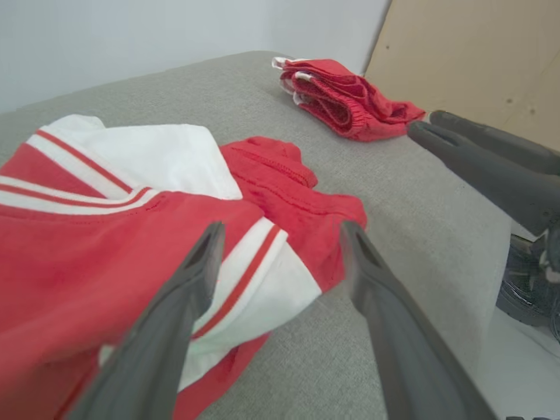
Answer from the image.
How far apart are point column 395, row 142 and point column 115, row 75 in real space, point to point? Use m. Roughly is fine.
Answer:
0.47 metres
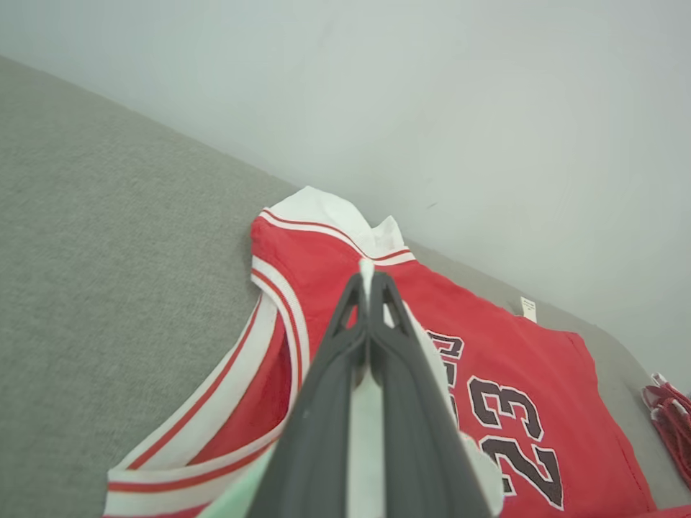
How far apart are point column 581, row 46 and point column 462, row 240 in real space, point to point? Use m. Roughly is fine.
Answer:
0.33 metres
